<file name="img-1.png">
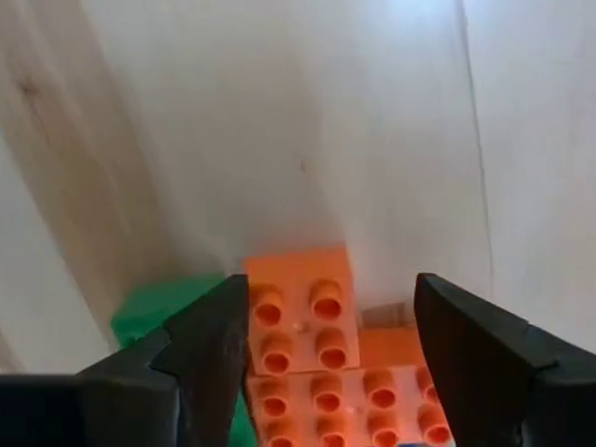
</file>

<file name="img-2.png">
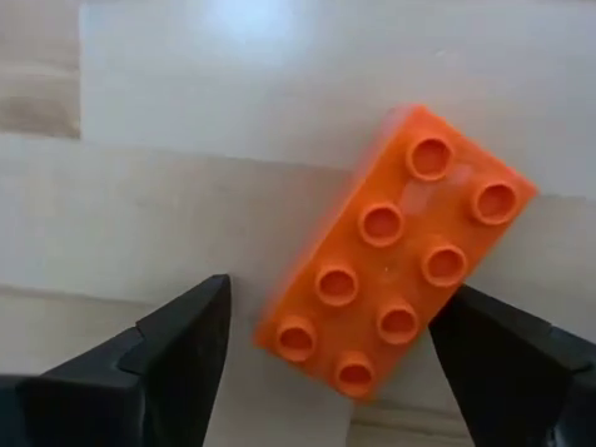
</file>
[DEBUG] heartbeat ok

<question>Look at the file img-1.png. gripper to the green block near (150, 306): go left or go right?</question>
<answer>Left.</answer>
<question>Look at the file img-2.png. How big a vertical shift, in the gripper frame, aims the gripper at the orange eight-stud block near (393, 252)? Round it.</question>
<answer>Should be 1 inch up.</answer>
